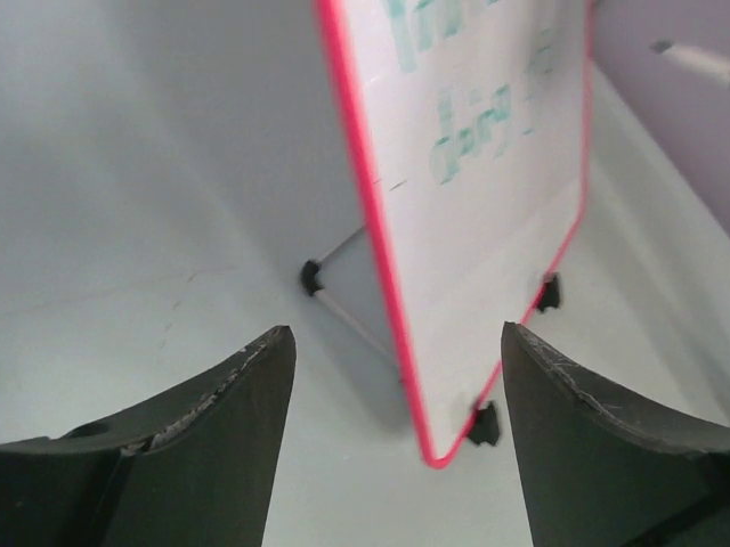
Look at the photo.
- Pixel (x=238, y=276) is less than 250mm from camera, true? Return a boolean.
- false
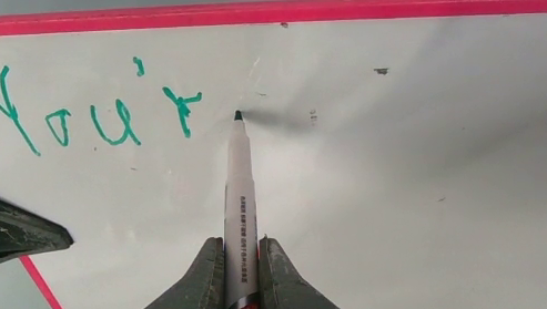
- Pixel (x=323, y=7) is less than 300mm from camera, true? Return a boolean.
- true
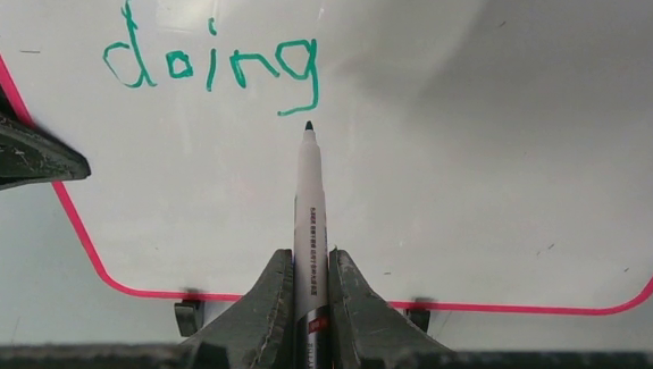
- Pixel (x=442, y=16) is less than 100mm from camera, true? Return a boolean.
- false
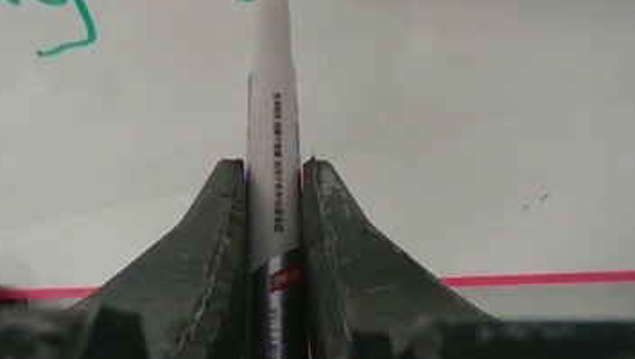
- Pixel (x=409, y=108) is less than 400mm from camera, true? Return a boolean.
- true
